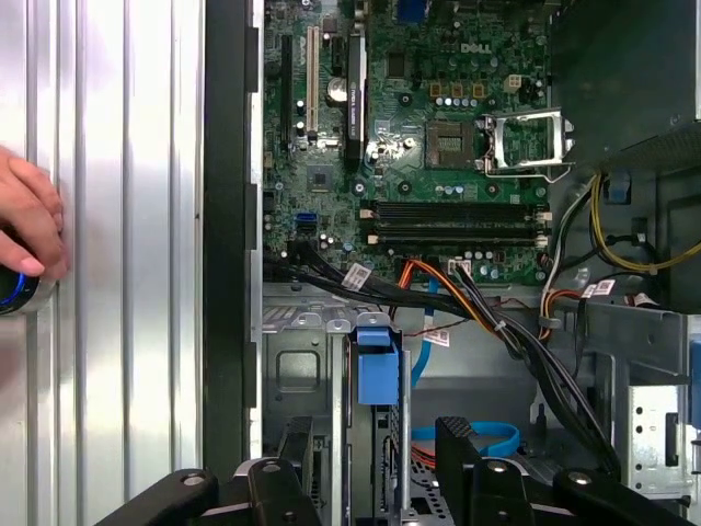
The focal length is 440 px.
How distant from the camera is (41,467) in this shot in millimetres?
367

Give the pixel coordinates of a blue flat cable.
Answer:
[505, 445]

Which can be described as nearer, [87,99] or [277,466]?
[277,466]

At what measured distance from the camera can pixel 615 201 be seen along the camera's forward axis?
38.8cm

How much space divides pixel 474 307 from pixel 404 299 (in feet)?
0.186

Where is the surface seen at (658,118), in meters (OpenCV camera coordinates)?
(0.189, -0.090, 0.261)

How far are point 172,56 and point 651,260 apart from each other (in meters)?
0.460

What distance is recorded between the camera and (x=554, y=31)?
1.222ft

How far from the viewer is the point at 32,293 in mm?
347

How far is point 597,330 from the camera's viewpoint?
304mm

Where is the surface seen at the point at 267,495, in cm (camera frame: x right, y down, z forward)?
(-1.8, 5.2, 9.8)

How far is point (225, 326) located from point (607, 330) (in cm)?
25.2

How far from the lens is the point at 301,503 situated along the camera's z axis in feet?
0.312

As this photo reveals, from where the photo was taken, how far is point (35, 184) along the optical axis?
34.7cm

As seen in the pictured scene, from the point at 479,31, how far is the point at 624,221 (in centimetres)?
21.3

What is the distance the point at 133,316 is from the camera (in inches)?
14.64

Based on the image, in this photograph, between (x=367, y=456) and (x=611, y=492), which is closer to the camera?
(x=611, y=492)
